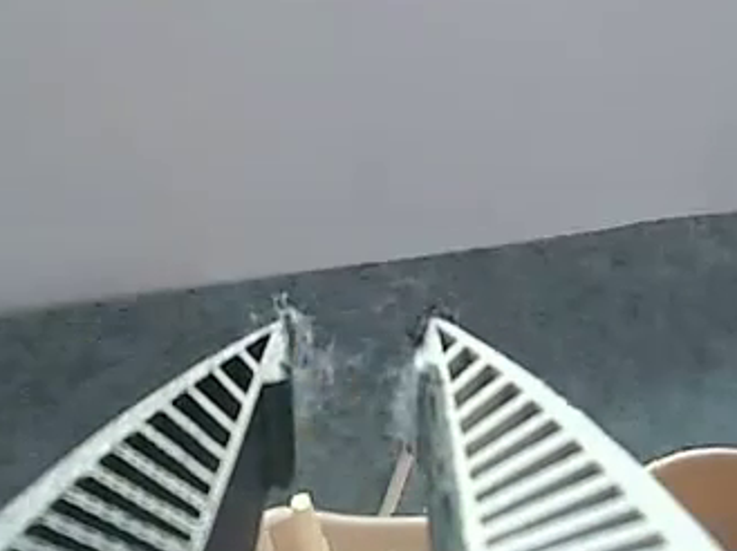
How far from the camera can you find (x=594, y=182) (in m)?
0.530

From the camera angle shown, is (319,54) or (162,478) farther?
(319,54)

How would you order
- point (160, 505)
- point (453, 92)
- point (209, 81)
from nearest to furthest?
1. point (160, 505)
2. point (209, 81)
3. point (453, 92)

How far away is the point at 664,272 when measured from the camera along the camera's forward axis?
549 millimetres

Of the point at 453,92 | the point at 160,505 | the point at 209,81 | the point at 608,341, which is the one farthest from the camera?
the point at 608,341

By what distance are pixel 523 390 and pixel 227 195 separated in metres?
0.361

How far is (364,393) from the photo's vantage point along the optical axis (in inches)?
18.22

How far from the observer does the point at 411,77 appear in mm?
440

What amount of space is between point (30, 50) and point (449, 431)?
1.032ft

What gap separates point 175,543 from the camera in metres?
0.092

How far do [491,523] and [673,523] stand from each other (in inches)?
0.61

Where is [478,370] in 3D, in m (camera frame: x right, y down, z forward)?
(0.012, 0.010, 0.114)

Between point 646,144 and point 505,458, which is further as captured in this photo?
point 646,144

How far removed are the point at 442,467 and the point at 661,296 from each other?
45.5cm

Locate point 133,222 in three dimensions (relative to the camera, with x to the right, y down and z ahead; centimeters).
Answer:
(-10.6, -2.4, 45.2)

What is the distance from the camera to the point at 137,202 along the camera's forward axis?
17.50 inches

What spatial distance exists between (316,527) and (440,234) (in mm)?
298

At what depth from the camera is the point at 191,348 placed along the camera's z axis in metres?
0.472

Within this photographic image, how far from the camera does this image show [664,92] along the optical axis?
49.7 centimetres

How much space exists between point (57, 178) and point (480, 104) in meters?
0.191

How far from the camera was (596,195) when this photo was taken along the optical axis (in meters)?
0.538

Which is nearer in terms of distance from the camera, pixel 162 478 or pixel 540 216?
pixel 162 478

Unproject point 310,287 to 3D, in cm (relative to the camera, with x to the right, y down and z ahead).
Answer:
(-2.9, 0.6, 50.8)
